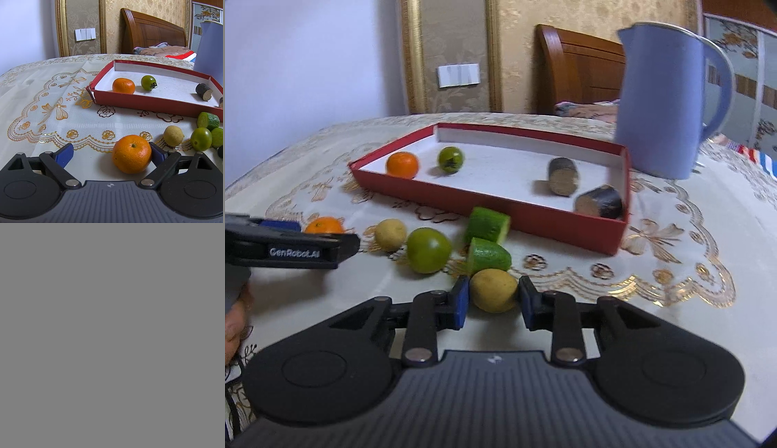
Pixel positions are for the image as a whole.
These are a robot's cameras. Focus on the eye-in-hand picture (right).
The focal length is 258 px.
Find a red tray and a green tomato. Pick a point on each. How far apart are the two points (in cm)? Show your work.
Red tray: pixel (556, 227), depth ~ 20.3 cm
Green tomato: pixel (450, 159), depth ~ 31.1 cm
Offset across the image ~ 13.2 cm
Depth offset = 31.1 - 20.3 = 10.8 cm
Distance = sqrt(offset across the image**2 + depth offset**2) = sqrt(13.2**2 + 10.8**2) = 17.1 cm
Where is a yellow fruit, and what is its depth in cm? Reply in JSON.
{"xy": [390, 234], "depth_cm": 20.1}
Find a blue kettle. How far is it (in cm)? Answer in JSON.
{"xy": [663, 100], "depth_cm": 27.3}
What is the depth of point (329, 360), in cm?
4.7
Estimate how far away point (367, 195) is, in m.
0.29
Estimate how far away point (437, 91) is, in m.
0.92
